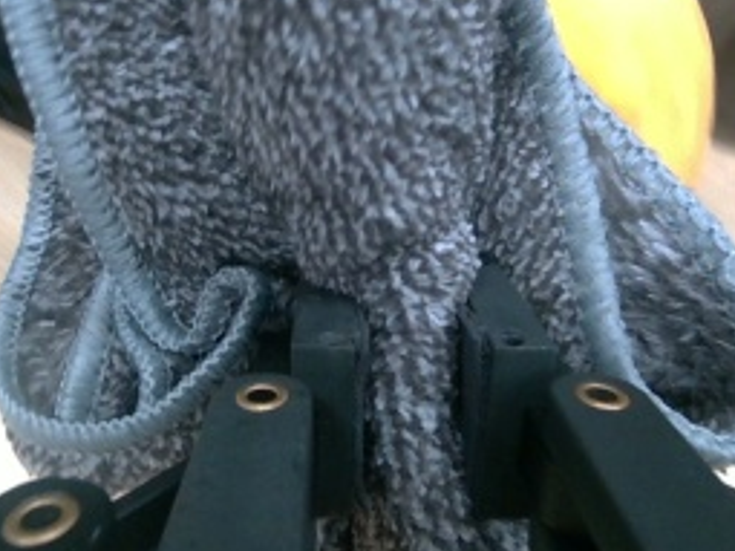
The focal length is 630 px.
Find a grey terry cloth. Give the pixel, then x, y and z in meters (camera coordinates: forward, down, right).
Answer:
(364, 99), at (0.075, -0.021, 0.000)

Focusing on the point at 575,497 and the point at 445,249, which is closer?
the point at 575,497

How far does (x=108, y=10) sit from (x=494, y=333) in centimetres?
6.2

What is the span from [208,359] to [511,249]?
0.146 feet

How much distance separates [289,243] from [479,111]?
0.031 meters

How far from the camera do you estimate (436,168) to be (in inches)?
3.15

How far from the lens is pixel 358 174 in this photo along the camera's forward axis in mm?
78

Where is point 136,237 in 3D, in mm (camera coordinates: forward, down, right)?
(84, -5, -31)

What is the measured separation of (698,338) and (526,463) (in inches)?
1.35

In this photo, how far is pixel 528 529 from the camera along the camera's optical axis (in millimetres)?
76

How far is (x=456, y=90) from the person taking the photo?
0.255 feet

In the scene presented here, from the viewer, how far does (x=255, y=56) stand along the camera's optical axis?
0.074 metres

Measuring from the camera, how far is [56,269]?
0.284 feet

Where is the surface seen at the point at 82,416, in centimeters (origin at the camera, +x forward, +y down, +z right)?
(8.5, 1.9, -3.9)

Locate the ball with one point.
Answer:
(629, 30)

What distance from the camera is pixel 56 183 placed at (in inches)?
3.31

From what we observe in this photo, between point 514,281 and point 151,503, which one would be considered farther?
point 514,281

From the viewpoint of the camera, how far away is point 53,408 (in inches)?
3.34
